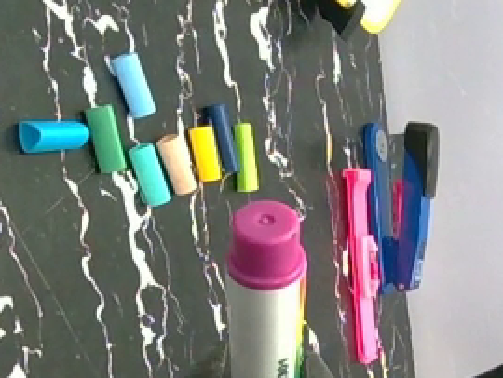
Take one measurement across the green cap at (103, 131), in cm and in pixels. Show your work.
Real span: about 3.0 cm
Edges: (97, 106), (113, 171)
Span in the image = sqrt((113 - 97)^2 + (171 - 106)^2) = 67 px
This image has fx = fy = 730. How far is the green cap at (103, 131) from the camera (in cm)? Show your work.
Depth = focal length * real span / span in the image = 730 * 3.0 / 67 = 32.7 cm
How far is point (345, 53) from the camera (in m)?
0.62
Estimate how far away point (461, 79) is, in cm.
70.0
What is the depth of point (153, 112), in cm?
38.0
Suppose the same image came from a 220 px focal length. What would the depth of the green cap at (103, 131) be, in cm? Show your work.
Depth = focal length * real span / span in the image = 220 * 3.0 / 67 = 9.9 cm
